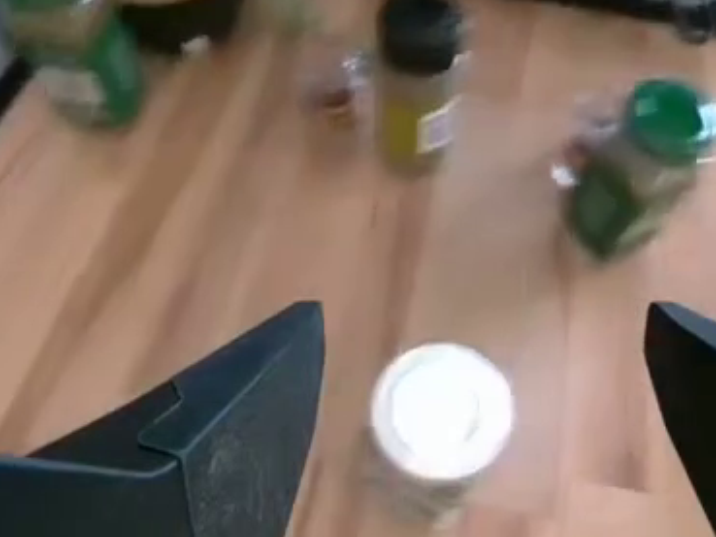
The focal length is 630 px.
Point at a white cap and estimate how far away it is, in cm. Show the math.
Position in the image: (441, 408)
Opposite edges: (371, 412), (513, 412)
Apparent size = 513 - 371 = 142 px
Physical size ≈ 4.6 cm
Distance from the camera = focal length * physical size / apparent size = 630 * 4.6 / 142 = 20.4 cm
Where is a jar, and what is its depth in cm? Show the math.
Position in the image: (70, 35)
Opposite edges: (23, 57), (113, 10)
Apparent size = sqrt((113 - 23)^2 + (57 - 10)^2) = 102 px
Physical size ≈ 5.2 cm
Distance from the camera = focal length * physical size / apparent size = 630 * 5.2 / 102 = 32.1 cm
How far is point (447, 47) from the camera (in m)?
0.311
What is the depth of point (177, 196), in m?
0.365
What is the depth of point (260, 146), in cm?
38.9
